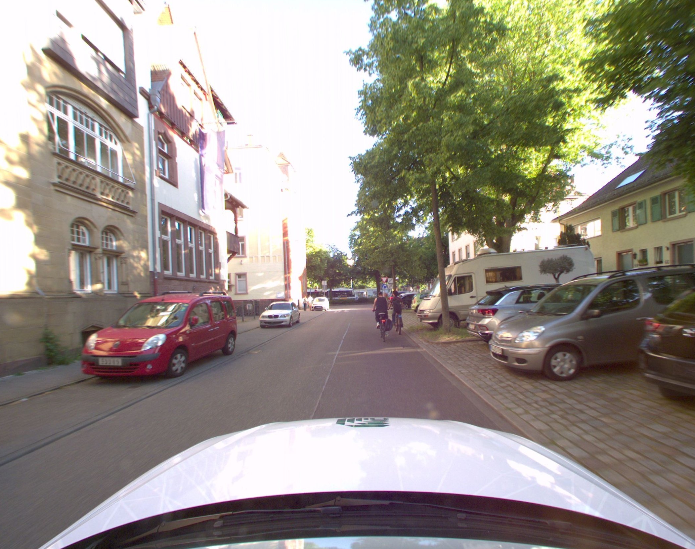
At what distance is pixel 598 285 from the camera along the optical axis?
5.18 metres

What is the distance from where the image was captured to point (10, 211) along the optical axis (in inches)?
289

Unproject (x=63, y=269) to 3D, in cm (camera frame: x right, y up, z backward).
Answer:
(-742, 11, -868)

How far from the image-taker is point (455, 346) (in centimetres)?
872

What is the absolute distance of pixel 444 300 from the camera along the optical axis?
1060 cm

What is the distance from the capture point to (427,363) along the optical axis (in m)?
7.16

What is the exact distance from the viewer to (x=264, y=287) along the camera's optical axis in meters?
35.2

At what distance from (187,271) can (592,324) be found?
14929 mm

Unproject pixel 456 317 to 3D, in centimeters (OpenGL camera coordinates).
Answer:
(430, -170, -1244)

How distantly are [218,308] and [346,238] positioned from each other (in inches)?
1973

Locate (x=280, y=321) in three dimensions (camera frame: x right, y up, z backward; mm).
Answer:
(-3624, -2560, -17324)

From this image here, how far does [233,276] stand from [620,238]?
33.6m

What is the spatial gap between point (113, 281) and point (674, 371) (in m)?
13.5

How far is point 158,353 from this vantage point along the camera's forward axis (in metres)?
6.49

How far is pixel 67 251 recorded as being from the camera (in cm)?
887

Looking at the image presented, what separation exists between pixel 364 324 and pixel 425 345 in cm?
737

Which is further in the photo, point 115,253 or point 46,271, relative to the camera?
point 115,253

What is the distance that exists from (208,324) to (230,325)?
4.23 ft

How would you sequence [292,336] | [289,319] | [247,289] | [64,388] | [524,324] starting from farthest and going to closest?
[247,289] → [289,319] → [292,336] → [64,388] → [524,324]

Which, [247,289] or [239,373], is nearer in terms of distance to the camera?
[239,373]

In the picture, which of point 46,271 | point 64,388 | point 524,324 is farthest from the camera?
point 46,271

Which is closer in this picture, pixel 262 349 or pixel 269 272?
pixel 262 349

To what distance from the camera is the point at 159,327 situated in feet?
23.3
